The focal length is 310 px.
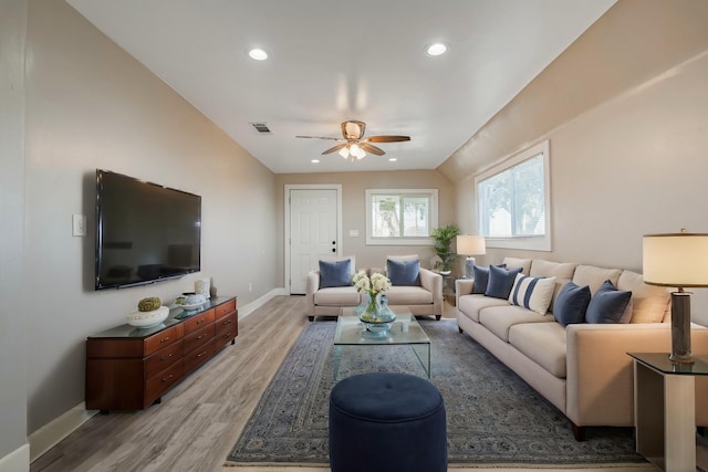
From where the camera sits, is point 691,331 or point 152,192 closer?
point 691,331

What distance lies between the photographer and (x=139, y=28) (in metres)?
2.10

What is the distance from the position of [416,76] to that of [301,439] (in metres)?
2.90

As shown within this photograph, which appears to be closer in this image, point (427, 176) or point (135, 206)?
point (135, 206)

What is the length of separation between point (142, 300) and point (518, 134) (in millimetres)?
4156

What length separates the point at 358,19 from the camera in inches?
79.5

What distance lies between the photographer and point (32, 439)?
165 centimetres

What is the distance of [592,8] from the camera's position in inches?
74.5

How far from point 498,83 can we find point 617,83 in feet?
2.90

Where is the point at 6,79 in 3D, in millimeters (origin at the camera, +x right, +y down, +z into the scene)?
(-1644, -742, 1448)

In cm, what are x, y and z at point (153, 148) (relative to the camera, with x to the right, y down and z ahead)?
(-177, -77, 270)

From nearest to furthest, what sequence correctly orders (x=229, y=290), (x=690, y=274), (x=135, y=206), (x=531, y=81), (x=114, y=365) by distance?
1. (x=690, y=274)
2. (x=114, y=365)
3. (x=135, y=206)
4. (x=531, y=81)
5. (x=229, y=290)

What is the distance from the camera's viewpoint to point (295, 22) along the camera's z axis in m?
2.04

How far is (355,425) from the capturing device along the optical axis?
1314mm

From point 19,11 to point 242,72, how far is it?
1334 mm

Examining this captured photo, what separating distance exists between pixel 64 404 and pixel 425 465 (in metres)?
2.14

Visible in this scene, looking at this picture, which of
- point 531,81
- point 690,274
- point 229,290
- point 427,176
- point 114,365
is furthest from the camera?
point 427,176

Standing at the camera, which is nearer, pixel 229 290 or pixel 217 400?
pixel 217 400

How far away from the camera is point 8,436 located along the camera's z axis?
144 cm

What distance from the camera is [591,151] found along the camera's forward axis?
2719mm

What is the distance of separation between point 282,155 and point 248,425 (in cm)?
410

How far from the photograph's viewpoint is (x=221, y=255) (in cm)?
401

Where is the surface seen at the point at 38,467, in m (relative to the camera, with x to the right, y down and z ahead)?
(-1.63, 1.19, 1.58)
